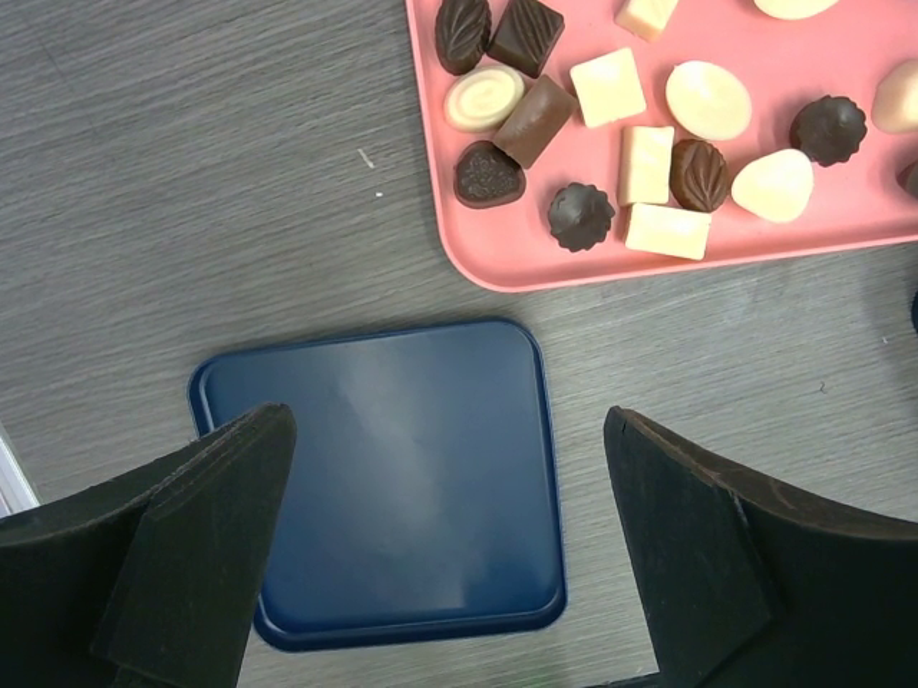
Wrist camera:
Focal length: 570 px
If we only count the gripper's forward direction, how far is the blue lid seen at x=419, y=533 from the fingertips? 4.1 cm
What's the distance between the gripper's fingertips and the pink tray seen at x=839, y=50? 24.7 cm
sideways move needed to align with the blue lid seen at x=419, y=533? 1.9 cm left
